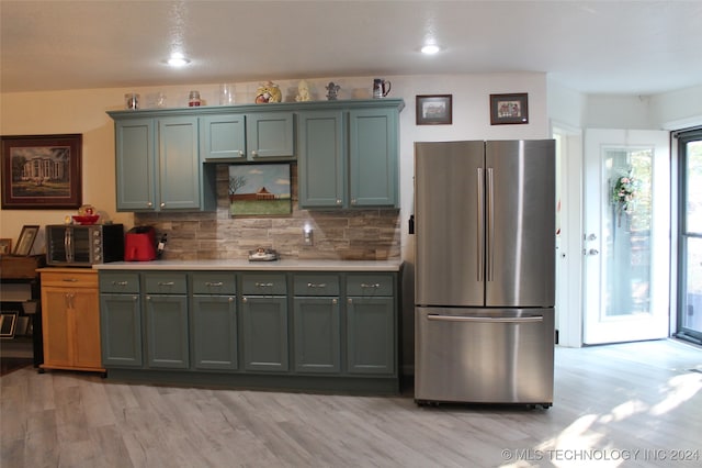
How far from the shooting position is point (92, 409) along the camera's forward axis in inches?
138

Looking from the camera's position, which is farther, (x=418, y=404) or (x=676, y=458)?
(x=418, y=404)

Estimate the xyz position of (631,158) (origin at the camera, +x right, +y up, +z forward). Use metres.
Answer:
(2.81, 0.75, 4.94)

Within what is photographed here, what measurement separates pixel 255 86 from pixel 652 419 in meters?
3.91

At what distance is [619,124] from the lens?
5.07 metres

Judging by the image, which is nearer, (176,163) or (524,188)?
(524,188)

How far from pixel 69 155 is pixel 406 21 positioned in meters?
3.42

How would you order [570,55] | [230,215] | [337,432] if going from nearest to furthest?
1. [337,432]
2. [570,55]
3. [230,215]

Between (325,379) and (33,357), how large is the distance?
2807 mm

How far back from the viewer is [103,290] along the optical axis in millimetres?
4016

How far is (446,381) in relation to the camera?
3.35 metres

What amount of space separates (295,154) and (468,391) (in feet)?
7.32

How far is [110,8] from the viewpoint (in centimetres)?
277

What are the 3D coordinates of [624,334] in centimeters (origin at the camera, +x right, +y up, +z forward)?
(273, -100, 492)

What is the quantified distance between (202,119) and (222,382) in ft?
7.08

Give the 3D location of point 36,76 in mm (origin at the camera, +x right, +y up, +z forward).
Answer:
(-2617, 1311, 4109)

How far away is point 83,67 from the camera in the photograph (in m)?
3.87

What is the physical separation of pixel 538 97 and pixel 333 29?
194 cm

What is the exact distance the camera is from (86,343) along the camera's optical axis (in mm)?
4133

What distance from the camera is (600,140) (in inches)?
190

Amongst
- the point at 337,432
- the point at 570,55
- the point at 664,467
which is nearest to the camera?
the point at 664,467

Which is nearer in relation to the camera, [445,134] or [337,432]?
[337,432]

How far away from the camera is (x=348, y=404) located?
353 centimetres
